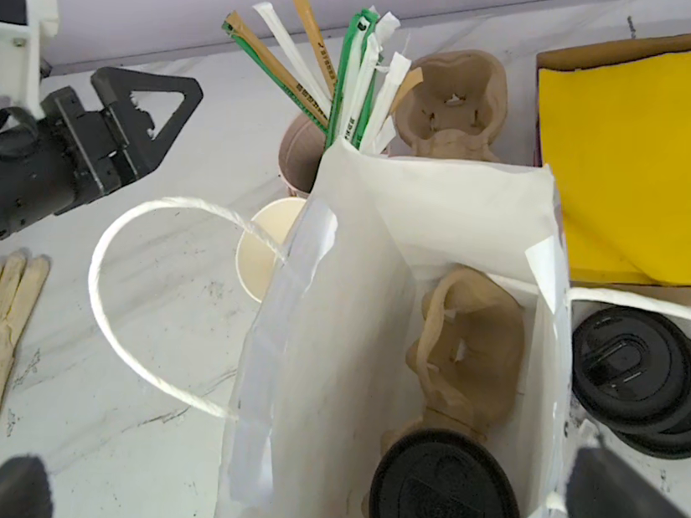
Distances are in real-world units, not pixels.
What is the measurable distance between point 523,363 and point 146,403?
0.37 meters

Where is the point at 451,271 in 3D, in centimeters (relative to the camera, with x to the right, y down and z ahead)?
(8.7, 0.6, 49.2)

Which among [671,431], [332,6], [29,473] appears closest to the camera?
[29,473]

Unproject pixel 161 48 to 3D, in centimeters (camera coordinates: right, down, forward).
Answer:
(-28.0, -29.9, 79.8)

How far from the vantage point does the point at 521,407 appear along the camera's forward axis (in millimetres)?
492

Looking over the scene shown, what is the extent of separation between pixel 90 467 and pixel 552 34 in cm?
64.1

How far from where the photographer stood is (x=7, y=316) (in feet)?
2.26

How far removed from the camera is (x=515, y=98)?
582mm

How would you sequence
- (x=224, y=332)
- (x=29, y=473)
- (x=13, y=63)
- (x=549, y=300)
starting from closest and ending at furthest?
(x=29, y=473) < (x=549, y=300) < (x=13, y=63) < (x=224, y=332)

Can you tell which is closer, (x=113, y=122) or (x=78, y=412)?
(x=113, y=122)

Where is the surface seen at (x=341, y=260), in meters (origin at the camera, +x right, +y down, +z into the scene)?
(-0.004, -0.002, 0.368)

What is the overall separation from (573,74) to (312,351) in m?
0.36

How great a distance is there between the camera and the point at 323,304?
36.1cm

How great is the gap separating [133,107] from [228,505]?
21.1 cm

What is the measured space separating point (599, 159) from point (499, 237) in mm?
187

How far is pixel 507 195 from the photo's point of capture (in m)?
0.30

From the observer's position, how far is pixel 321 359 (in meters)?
0.38

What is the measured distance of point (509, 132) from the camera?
22.42 inches

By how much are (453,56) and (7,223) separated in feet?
1.40

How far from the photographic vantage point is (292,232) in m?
0.31

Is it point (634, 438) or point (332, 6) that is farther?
point (332, 6)

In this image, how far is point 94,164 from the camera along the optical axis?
324mm

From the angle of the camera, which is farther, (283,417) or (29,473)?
(283,417)
